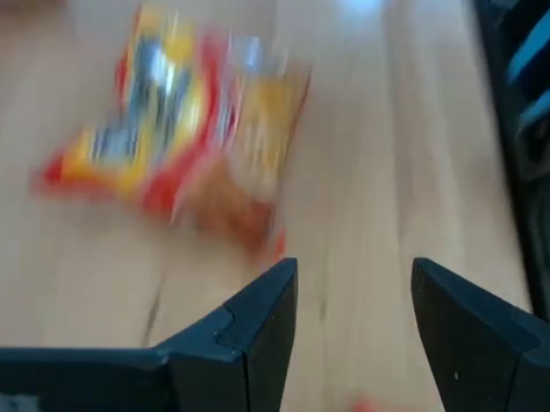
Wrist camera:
Operator: So how far away from us is the packet @ 184,156 in this picture? Reply in plain English.
Robot: The packet @ 184,156 has a depth from the camera of 7.6 inches.
Operator: Tell me the horizontal and vertical moves to align the end effector with the packet @ 184,156. Reply in plain English.
Robot: Depth aside, aligning with the packet @ 184,156 needs a move of 3.1 inches to the left and 0.5 inches up.
